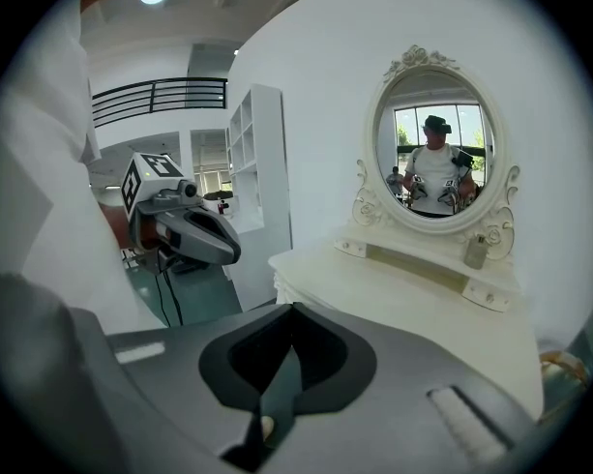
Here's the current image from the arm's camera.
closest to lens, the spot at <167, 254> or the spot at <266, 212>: the spot at <167, 254>
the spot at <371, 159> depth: 0.57 meters
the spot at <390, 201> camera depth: 0.57 meters
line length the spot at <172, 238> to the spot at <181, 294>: 2.08 meters
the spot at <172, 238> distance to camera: 0.13 meters
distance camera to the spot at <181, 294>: 1.52 meters
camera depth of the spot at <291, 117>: 0.98 meters
